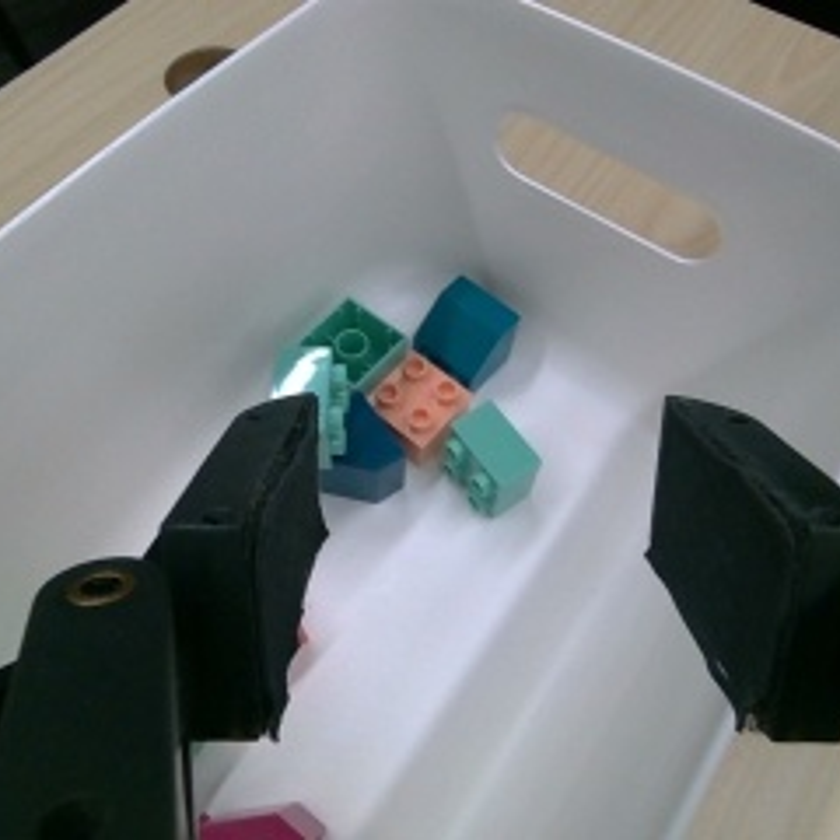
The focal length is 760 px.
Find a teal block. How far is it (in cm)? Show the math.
Pixel: (491, 463)
Edge pixels: (459, 418), (517, 497)
Size in pixels = sqrt((517 - 459)^2 + (497 - 418)^2) = 98 px
True size ≈ 3.6 cm
Distance = focal length * true size / size in pixels = 760 * 3.6 / 98 = 27.9 cm
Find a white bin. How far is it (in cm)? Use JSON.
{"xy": [505, 712], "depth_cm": 26.4}
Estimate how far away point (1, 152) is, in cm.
39.3
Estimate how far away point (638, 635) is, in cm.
25.6
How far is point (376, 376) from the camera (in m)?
0.292
